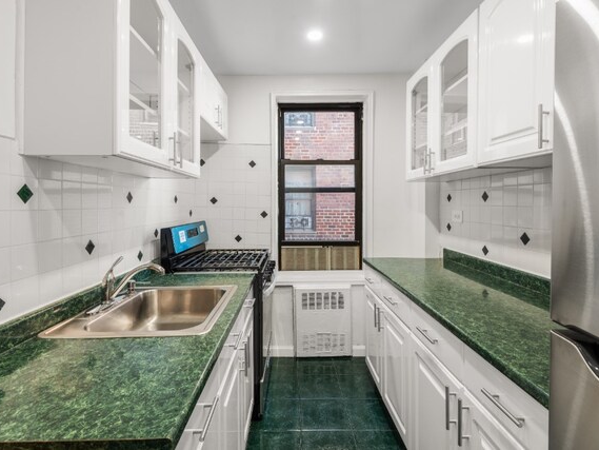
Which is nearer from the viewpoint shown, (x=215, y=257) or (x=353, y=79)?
(x=215, y=257)

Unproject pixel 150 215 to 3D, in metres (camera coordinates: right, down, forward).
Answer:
(-0.93, -0.06, 2.19)

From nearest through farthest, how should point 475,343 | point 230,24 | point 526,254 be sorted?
point 475,343 < point 526,254 < point 230,24

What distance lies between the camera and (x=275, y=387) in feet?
8.48

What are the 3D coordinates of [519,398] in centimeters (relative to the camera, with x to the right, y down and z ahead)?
(55, 44, 91)

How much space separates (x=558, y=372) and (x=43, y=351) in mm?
1263

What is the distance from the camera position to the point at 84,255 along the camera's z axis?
1482mm

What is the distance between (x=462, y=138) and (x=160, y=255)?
1.93 meters

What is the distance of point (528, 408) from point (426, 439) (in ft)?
2.62

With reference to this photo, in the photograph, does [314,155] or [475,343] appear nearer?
[475,343]

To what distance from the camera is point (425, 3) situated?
2.08 m

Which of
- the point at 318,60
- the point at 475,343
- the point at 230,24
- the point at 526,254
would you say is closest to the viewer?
the point at 475,343

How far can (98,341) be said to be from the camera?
3.62 feet

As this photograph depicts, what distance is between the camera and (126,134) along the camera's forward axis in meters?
1.17

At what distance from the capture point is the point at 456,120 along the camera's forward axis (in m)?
1.98

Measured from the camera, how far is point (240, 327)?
158cm

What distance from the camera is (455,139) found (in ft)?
6.50

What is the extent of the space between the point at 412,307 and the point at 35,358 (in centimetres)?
149

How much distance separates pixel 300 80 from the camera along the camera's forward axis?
3.15m

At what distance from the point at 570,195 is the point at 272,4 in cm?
202

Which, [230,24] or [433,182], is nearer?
[230,24]

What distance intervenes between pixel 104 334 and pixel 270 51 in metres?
2.28

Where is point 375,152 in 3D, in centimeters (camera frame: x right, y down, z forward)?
(67, -64, 317)
